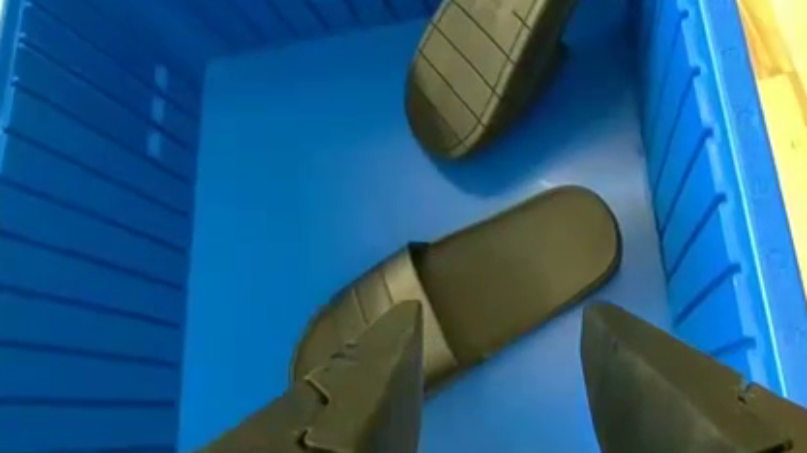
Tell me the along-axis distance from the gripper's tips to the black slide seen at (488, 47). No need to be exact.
approximately 34 cm
